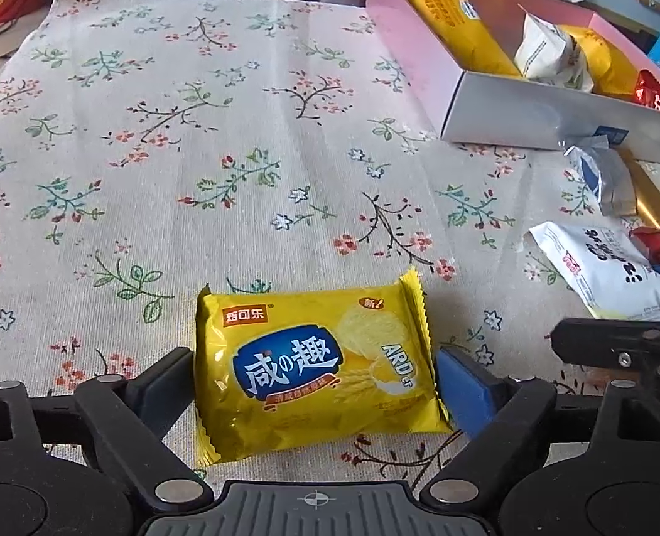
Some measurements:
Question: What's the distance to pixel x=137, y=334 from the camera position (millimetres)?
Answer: Somewhere near 162 mm.

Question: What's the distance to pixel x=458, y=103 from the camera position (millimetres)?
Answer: Somewhere near 233 mm.

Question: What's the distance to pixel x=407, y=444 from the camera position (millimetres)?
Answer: Somewhere near 153 mm.

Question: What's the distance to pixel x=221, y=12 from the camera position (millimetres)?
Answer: Somewhere near 323 mm.

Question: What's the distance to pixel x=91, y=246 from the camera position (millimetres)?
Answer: Somewhere near 181 mm.

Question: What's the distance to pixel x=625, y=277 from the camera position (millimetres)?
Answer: Somewhere near 173 mm.

